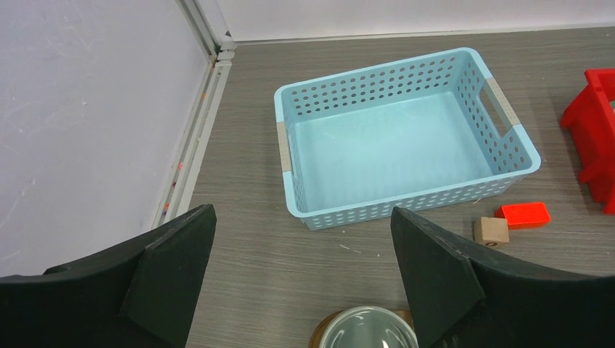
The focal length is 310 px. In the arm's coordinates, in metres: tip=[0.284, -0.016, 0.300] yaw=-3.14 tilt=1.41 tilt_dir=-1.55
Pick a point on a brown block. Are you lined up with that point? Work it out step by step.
Brown block: pixel (489, 228)
Going straight down, the gripper lands at: (335, 303)
Error right in the image: about 0.193 m
Error up in the image: about 0.076 m
Image right, in the arm's axes = (cos(yaw), sin(yaw)) = (cos(-3.14), sin(-3.14)) = (-1.000, -0.002)
Image up, in the arm's axes = (-sin(yaw), cos(yaw)) = (0.002, -1.000)
Move = error right * image right + error up * image up = 0.193 * (-1.000, -0.002) + 0.076 * (0.002, -1.000) = (-0.193, -0.076) m
New position = tip + move = (0.284, -0.016) + (-0.193, -0.076) = (0.091, -0.092) m
Distance to move = sqrt((-0.193)^2 + (-0.076)^2) = 0.207 m
Lined up (within 0.02 m)? 0.207 >= 0.02, so no
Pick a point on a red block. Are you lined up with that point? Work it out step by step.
Red block: pixel (526, 215)
Going straight down, the gripper lands at: (335, 303)
Error right in the image: about 0.240 m
Error up in the image: about 0.091 m
Image right, in the arm's axes = (cos(yaw), sin(yaw)) = (cos(-3.14), sin(-3.14)) = (-1.000, -0.002)
Image up, in the arm's axes = (-sin(yaw), cos(yaw)) = (0.002, -1.000)
Move = error right * image right + error up * image up = 0.240 * (-1.000, -0.002) + 0.091 * (0.002, -1.000) = (-0.240, -0.091) m
New position = tip + move = (0.284, -0.016) + (-0.240, -0.091) = (0.044, -0.107) m
Distance to move = sqrt((-0.240)^2 + (-0.091)^2) = 0.257 m
Lined up (within 0.02 m)? 0.257 >= 0.02, so no
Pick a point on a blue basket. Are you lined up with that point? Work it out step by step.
Blue basket: pixel (391, 141)
Going straight down, the gripper lands at: (335, 303)
Error right in the image: about 0.099 m
Error up in the image: about 0.231 m
Image right, in the arm's axes = (cos(yaw), sin(yaw)) = (cos(-3.14), sin(-3.14)) = (-1.000, -0.002)
Image up, in the arm's axes = (-sin(yaw), cos(yaw)) = (0.002, -1.000)
Move = error right * image right + error up * image up = 0.099 * (-1.000, -0.002) + 0.231 * (0.002, -1.000) = (-0.099, -0.231) m
New position = tip + move = (0.284, -0.016) + (-0.099, -0.231) = (0.185, -0.247) m
Distance to move = sqrt((-0.099)^2 + (-0.231)^2) = 0.251 m
Lined up (within 0.02 m)? 0.251 >= 0.02, so no
